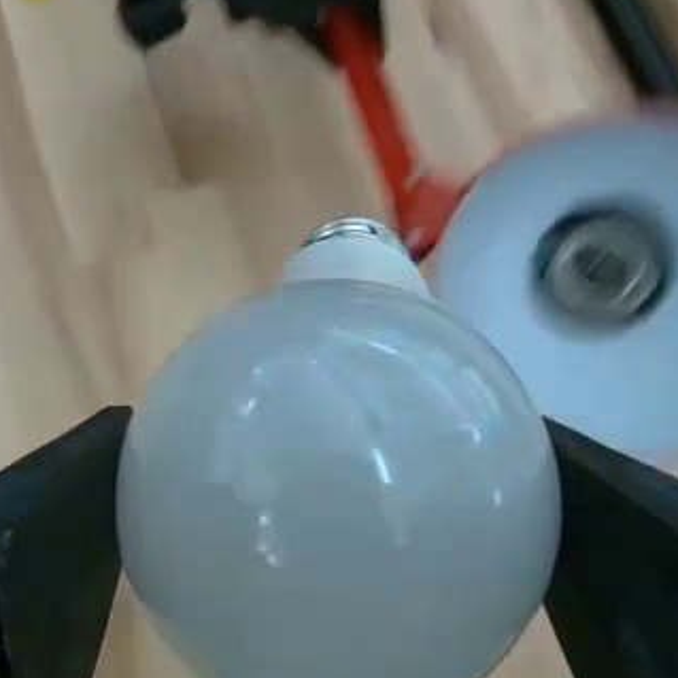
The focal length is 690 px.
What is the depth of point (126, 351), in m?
0.340
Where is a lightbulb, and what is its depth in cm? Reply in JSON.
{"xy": [341, 492], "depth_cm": 7.6}
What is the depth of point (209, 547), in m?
0.078
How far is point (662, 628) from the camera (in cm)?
6.9
